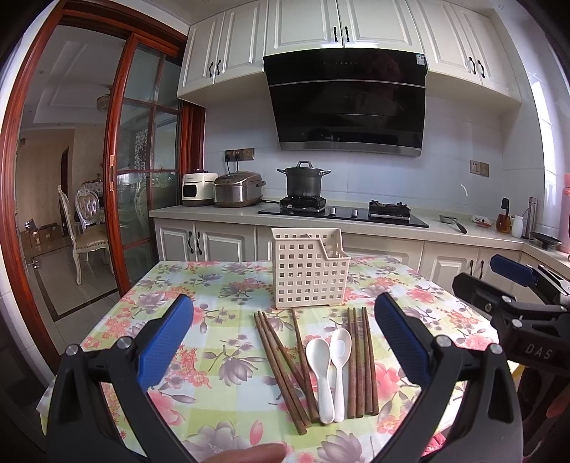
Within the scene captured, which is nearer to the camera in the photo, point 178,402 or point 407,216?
point 178,402

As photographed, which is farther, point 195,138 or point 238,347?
point 195,138

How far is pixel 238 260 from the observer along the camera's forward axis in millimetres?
1085

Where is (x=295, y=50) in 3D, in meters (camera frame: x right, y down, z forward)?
(0.067, -1.043, 0.921)

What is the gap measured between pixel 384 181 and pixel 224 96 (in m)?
1.300

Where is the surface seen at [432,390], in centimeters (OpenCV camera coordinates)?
(4.6, 4.8, 4.3)

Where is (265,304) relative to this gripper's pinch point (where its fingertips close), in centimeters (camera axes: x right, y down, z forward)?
(-3.9, 11.1, 30.9)

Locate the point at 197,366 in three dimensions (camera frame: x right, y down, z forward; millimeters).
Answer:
(-124, 189, 257)

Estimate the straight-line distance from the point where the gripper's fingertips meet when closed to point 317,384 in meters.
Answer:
0.174

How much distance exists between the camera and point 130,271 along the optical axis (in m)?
1.262

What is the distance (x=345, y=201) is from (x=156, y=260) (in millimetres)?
1468

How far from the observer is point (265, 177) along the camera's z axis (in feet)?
5.097

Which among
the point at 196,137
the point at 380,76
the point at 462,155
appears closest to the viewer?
the point at 380,76

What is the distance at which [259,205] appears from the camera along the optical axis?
1.339 meters

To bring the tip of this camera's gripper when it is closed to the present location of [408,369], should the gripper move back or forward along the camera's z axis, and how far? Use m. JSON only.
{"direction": "back", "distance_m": 0.063}

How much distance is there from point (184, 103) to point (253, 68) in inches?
31.03

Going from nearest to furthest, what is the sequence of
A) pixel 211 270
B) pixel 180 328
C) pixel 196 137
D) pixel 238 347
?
pixel 180 328 < pixel 238 347 < pixel 211 270 < pixel 196 137

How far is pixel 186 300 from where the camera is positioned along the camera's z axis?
0.106 m

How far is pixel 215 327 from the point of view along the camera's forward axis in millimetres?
351

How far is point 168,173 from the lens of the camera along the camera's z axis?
1.549m

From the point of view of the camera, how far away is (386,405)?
0.188 metres

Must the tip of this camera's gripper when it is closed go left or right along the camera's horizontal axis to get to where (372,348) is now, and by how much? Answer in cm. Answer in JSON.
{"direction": "right", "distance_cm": 13.9}

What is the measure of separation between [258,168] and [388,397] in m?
1.556

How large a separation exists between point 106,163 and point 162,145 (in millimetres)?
547

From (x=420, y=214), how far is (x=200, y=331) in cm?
130.2

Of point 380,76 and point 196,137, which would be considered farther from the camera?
point 196,137

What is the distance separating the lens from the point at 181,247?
121.3cm
